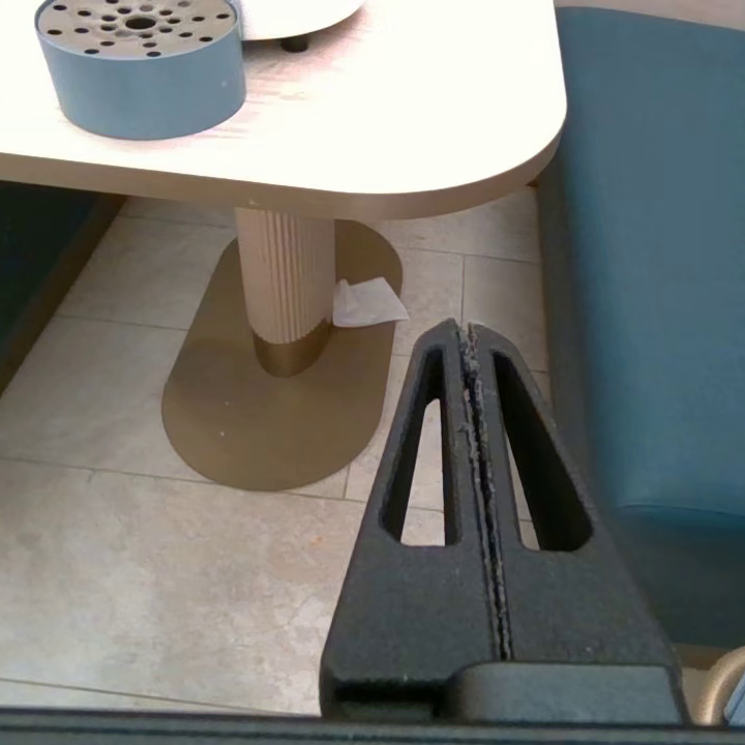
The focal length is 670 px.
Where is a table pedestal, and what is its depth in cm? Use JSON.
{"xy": [280, 376], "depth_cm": 118.4}
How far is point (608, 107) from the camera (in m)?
1.065
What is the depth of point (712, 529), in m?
0.626
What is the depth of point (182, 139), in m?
0.411
